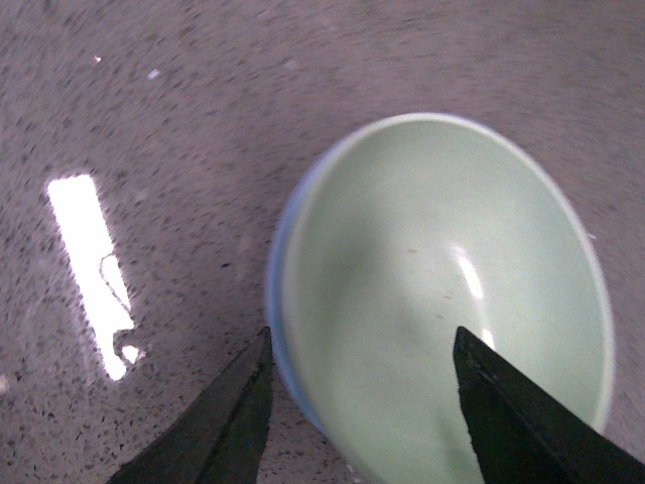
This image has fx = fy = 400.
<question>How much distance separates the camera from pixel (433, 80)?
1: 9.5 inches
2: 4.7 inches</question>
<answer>1</answer>
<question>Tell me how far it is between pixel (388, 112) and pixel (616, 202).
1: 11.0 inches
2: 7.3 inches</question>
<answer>2</answer>
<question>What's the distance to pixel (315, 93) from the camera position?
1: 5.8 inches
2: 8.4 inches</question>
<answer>2</answer>
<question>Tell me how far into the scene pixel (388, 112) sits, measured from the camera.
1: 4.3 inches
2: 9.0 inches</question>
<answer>2</answer>
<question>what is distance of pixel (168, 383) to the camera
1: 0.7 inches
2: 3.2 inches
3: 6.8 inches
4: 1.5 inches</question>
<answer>3</answer>
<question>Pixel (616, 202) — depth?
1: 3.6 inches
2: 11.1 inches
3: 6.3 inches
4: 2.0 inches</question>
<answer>2</answer>
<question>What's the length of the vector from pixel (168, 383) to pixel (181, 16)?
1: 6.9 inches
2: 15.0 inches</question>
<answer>1</answer>
